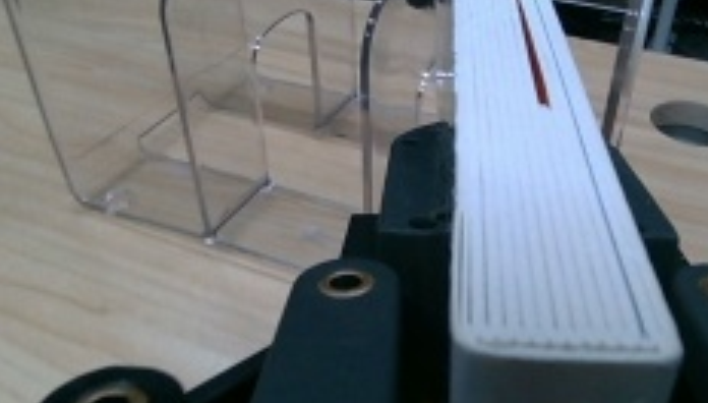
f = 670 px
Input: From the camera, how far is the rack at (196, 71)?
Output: 265 millimeters
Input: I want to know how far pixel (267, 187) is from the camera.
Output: 334 millimeters
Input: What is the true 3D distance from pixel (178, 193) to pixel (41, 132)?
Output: 111 millimeters
